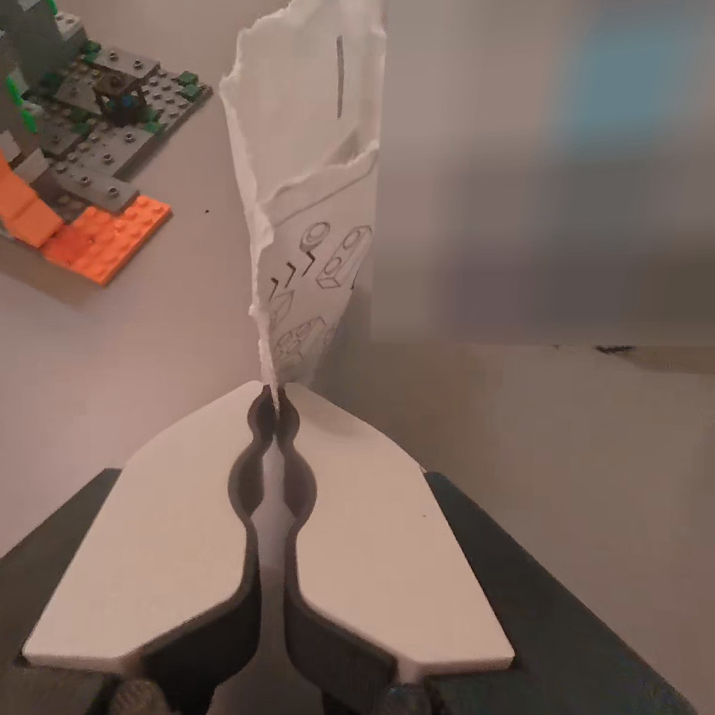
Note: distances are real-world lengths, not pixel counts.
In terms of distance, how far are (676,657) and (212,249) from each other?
0.21 m

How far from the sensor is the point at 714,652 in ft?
0.48

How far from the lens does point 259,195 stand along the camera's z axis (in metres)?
0.09

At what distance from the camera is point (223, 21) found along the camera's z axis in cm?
31.0

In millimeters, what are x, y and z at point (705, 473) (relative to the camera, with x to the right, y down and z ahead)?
(108, 39, 177)

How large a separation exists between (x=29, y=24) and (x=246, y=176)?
0.25 meters

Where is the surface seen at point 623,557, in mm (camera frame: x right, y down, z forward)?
(78, 61, 159)

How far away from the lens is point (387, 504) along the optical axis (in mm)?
87

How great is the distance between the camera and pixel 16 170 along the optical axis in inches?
7.78

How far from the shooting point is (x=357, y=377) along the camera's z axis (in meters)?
0.19

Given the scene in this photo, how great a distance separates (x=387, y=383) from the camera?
18.6cm

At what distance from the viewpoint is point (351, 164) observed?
93 mm

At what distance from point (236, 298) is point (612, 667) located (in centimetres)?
17.1

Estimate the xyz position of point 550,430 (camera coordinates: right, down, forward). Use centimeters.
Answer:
(6.3, 2.6, 18.1)

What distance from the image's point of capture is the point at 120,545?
0.230 feet
